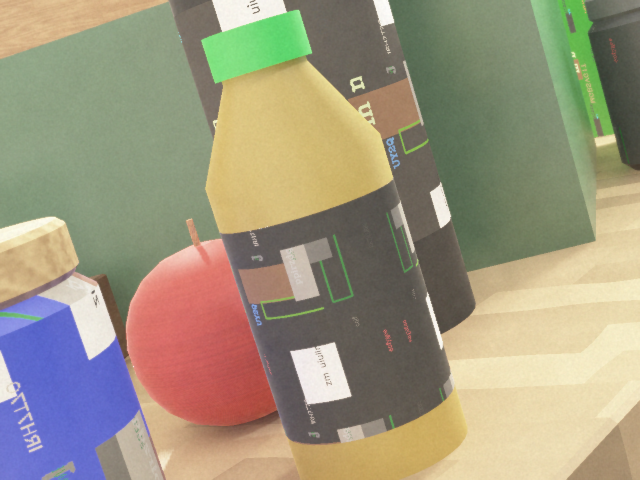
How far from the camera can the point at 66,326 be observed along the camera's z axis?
0.27 m

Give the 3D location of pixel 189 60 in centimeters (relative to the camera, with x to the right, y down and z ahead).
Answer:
(-5.4, -7.4, 45.9)

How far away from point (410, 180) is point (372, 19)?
6.6 cm

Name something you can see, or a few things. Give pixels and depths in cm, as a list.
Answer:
- bottle (325, 264): 30.9 cm

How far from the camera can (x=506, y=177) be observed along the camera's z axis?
0.53 m

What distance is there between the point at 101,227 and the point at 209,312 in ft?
0.72

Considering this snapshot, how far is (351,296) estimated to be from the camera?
31.1 cm

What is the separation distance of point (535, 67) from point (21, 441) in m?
0.33

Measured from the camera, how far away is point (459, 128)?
532 mm

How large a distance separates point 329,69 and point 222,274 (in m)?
0.10

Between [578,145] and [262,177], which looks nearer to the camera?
[262,177]

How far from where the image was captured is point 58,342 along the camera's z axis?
266mm

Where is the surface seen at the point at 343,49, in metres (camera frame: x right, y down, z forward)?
(0.009, -0.074, 0.432)

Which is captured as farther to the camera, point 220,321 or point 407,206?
point 407,206

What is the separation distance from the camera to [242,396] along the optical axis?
0.39 m

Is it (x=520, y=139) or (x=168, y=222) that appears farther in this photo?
(x=168, y=222)

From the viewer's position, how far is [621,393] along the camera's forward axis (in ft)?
1.09

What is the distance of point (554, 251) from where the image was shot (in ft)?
1.75
